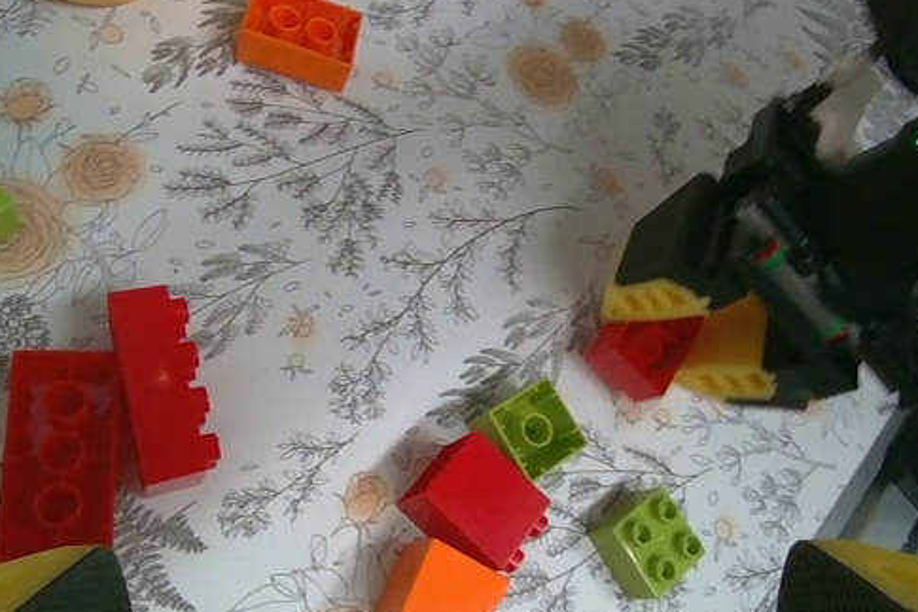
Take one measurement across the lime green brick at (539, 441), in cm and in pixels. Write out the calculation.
Real size ≈ 3.1 cm
Edge pixels: (510, 398), (556, 465)
Size in pixels = √((556 − 510)² + (465 − 398)²) = 81 px
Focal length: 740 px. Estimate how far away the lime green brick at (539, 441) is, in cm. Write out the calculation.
Depth = focal length × real size ÷ size in pixels = 740 × 3.1 ÷ 81 = 28.3 cm
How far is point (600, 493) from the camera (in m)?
0.309
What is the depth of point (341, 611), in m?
0.256
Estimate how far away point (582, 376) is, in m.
0.326
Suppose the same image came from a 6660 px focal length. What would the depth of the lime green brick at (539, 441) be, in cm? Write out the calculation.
Depth = focal length × real size ÷ size in pixels = 6660 × 3.1 ÷ 81 = 254.9 cm
